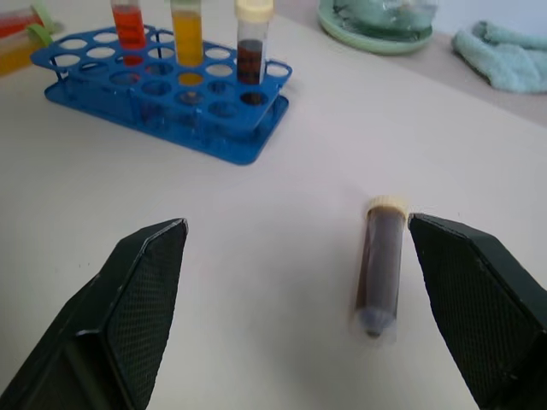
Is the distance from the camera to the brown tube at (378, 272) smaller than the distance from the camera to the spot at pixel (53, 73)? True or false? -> True
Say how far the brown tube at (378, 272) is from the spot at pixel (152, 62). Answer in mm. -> Somewhere around 299 mm.
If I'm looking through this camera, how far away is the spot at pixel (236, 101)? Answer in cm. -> About 31.8 cm.
